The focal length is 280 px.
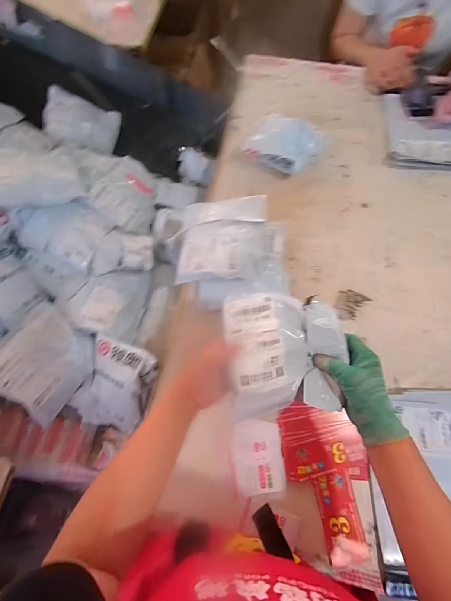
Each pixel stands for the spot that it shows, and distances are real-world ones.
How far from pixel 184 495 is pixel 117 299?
18.00 inches

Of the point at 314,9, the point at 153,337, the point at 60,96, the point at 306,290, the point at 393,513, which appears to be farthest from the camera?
the point at 314,9

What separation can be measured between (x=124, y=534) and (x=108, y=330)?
0.446 metres

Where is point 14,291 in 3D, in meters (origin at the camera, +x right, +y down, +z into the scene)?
(-0.488, -0.020, 0.641)

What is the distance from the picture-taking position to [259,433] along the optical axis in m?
0.521

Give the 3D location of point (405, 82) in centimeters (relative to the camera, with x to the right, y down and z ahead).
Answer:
(45.1, -54.6, 69.5)

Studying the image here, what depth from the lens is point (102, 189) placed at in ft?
2.315

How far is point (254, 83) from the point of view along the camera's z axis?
74.0 cm

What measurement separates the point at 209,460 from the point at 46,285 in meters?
0.563

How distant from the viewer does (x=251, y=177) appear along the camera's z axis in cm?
69.4

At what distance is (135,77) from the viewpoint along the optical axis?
2.684 feet

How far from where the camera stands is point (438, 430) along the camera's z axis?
0.511 metres

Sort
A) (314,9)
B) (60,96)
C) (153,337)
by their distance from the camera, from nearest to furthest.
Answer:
(153,337) → (60,96) → (314,9)

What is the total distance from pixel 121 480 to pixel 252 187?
0.640 m

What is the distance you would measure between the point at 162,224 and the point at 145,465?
0.599 m

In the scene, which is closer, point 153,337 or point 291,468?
point 291,468

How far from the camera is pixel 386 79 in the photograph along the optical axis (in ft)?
2.324

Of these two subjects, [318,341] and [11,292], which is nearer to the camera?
[318,341]

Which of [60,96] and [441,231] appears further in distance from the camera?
[60,96]

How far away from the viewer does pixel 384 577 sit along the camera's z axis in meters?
0.449

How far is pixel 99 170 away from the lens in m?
0.744

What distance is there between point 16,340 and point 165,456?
0.452 metres

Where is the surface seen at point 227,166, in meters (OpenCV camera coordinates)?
(0.005, -0.341, 0.703)
